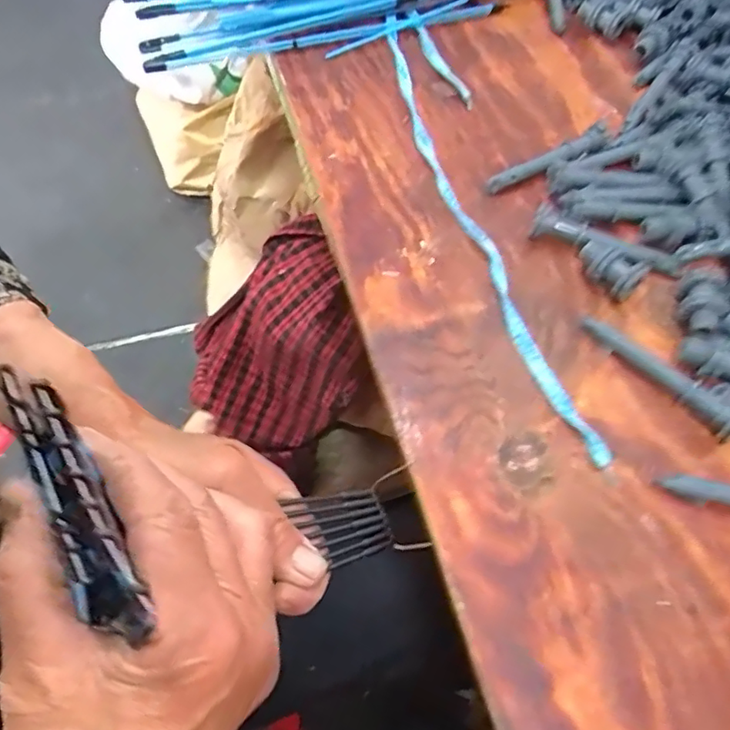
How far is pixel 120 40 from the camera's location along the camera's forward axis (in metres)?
1.389

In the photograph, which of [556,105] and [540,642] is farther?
[556,105]

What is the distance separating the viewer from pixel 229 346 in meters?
0.720

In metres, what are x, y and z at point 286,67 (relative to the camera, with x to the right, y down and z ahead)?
(-0.063, -0.239, 0.469)

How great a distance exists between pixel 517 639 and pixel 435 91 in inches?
15.64

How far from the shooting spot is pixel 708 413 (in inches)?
12.02

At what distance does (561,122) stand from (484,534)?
0.329 metres

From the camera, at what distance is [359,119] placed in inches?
17.10

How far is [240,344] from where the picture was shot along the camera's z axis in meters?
0.719

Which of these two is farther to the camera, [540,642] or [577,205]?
[577,205]

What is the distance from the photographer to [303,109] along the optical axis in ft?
1.437

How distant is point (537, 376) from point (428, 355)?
6.1cm

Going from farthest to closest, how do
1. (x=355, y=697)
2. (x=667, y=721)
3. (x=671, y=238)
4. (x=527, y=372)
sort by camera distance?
(x=355, y=697) > (x=671, y=238) > (x=527, y=372) > (x=667, y=721)

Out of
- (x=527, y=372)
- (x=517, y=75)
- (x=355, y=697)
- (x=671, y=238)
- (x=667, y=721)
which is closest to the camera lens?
(x=667, y=721)

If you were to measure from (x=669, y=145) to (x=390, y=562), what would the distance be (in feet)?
1.179

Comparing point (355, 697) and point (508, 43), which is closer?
point (355, 697)

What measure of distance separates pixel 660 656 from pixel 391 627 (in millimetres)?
224

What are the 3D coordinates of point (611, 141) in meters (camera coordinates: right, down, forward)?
(0.178, -0.161, 0.420)

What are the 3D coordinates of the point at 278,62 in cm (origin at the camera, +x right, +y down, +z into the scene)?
(-7.1, -24.6, 47.5)

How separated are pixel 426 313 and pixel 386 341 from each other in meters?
0.032

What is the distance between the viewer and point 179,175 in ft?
4.738

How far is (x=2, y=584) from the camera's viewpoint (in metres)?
0.175

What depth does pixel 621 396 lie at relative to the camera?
318mm
